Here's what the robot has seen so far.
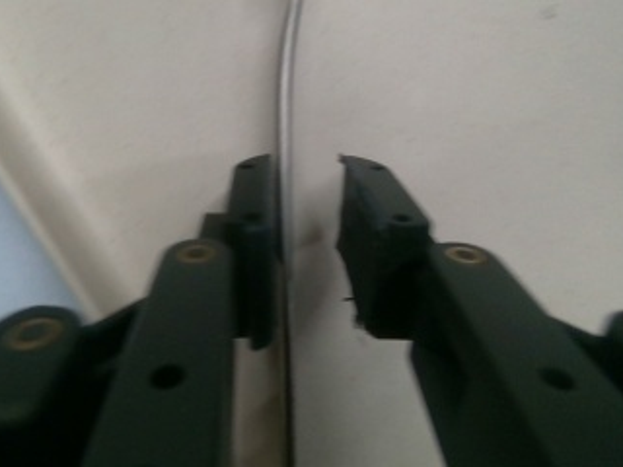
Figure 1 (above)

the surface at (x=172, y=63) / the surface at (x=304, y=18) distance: 3.7 centimetres
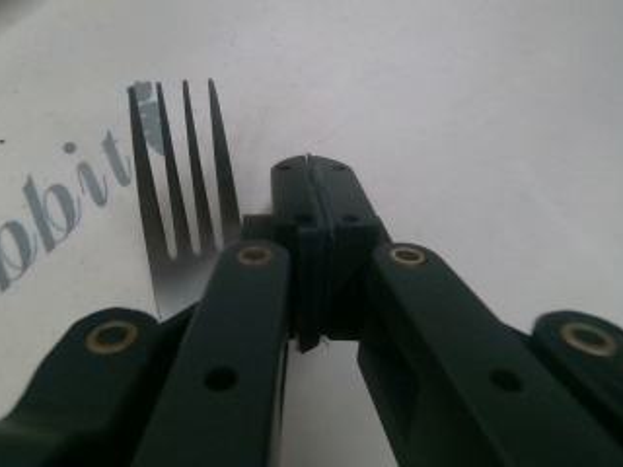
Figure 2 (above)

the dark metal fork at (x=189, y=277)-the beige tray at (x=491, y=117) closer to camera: the dark metal fork
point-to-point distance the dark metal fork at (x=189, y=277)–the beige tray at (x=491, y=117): 9.8 centimetres
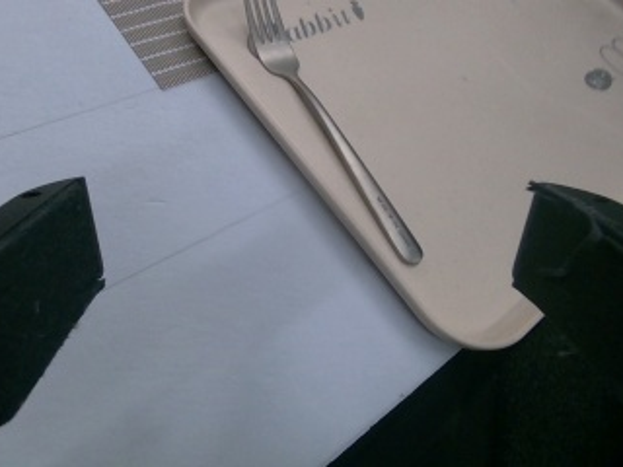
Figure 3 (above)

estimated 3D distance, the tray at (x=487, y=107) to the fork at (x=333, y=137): 11.6 centimetres
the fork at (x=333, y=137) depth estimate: 23.5 centimetres
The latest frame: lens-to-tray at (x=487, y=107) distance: 28.3 centimetres
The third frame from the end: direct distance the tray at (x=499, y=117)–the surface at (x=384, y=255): 7.9 centimetres
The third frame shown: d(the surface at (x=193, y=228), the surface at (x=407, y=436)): 13.4 centimetres
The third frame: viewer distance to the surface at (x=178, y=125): 21.7 centimetres
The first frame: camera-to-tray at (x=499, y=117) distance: 12.9 centimetres
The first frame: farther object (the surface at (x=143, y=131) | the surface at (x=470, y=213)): the surface at (x=470, y=213)
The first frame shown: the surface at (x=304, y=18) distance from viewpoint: 11.1 centimetres
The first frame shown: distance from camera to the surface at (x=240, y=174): 9.0 centimetres
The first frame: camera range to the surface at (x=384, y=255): 7.5 centimetres
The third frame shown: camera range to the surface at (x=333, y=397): 17.4 centimetres
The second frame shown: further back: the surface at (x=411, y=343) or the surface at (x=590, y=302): the surface at (x=590, y=302)
